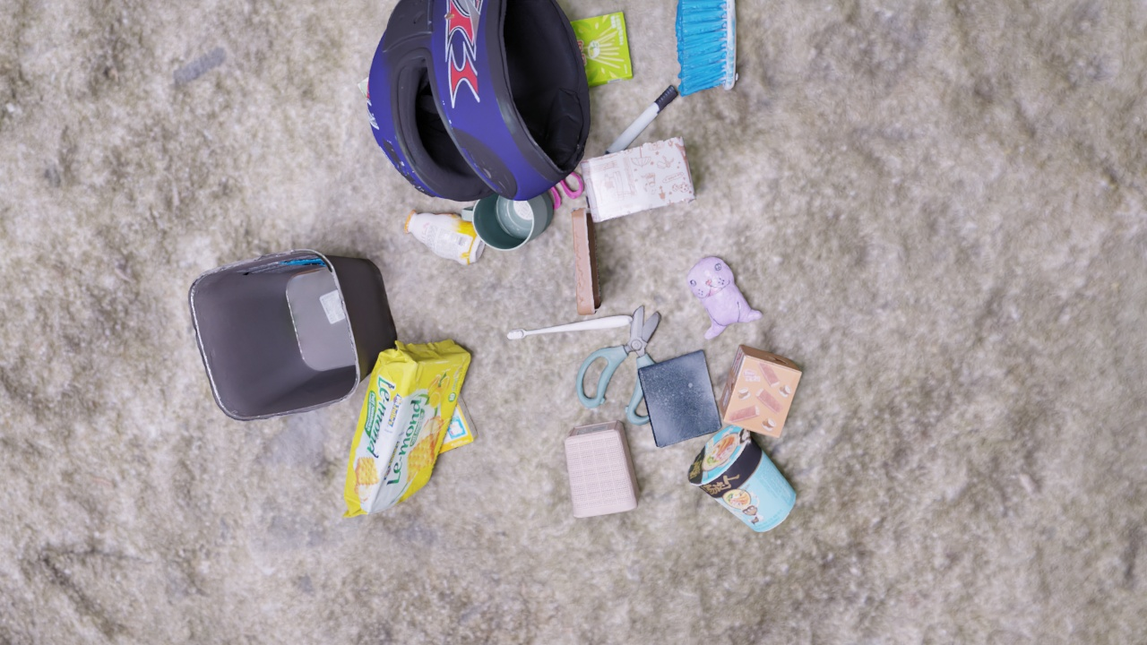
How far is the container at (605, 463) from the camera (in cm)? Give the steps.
Edges: (595, 423), (608, 514)
Real size ≈ 12.9 cm
Size in pixels = √((608 − 595)² + (514 − 423)²) = 92 px
Focal length ≈ 820 px
Distance from the camera = focal length × real size / size in pixels = 820 × 12.9 / 92 = 115.0 cm
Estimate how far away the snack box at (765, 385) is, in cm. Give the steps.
Edges: (773, 353), (747, 429)
Real size ≈ 10.8 cm
Size in pixels = √((773 − 747)² + (429 − 353)²) = 80 px
Distance from the camera = focal length × real size / size in pixels = 820 × 10.8 / 80 = 110.7 cm
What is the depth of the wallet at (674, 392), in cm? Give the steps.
Edges: (670, 359), (690, 439)
Real size ≈ 11.5 cm
Size in pixels = √((690 − 670)² + (439 − 359)²) = 82 px
Distance from the camera = focal length × real size / size in pixels = 820 × 11.5 / 82 = 115.0 cm
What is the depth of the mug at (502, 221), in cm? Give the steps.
Edges: (463, 216), (553, 214)
Real size ≈ 12.1 cm
Size in pixels = √((553 − 463)² + (216 − 214)²) = 90 px
Distance from the camera = focal length × real size / size in pixels = 820 × 12.1 / 90 = 110.2 cm
